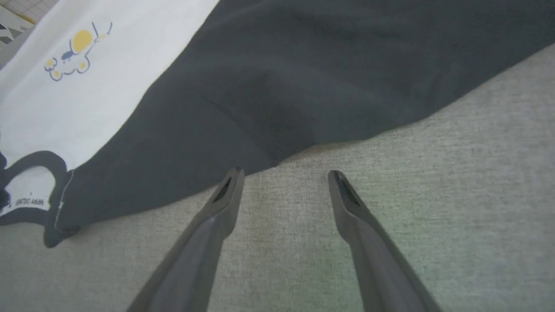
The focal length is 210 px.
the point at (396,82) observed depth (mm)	130
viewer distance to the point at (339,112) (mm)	129
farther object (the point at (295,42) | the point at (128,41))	point at (128,41)
